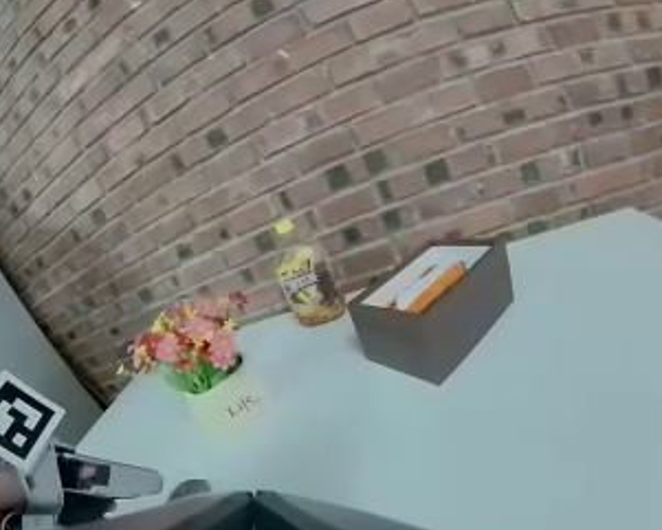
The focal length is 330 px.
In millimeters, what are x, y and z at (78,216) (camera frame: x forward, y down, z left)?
(703, -150, 627)

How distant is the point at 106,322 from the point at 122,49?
27.76 inches

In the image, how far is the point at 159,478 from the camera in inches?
9.52

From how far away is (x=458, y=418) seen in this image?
0.319 m

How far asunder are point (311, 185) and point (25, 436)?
607 millimetres

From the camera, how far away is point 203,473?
35.1 cm

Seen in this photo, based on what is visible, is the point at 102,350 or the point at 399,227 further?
the point at 102,350

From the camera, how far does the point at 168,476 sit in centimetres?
36.2

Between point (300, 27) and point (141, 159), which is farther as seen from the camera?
point (141, 159)

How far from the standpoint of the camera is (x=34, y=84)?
58.7 centimetres

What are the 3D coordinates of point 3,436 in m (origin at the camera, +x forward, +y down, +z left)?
(0.150, 0.119, 0.241)

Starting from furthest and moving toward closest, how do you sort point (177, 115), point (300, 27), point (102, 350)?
point (102, 350)
point (177, 115)
point (300, 27)

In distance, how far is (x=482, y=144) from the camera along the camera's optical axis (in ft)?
2.035

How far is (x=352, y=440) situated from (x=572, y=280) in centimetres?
39.9

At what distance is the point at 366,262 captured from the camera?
711mm

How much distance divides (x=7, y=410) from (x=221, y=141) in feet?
1.958

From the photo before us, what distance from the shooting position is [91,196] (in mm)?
685

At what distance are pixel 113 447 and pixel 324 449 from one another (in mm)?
431

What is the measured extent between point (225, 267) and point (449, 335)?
0.523m

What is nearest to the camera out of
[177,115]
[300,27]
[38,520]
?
[38,520]

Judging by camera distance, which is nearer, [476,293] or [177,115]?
[476,293]

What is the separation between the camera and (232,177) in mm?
665

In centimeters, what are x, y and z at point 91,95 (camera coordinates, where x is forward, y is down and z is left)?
(60.5, -40.6, 50.5)
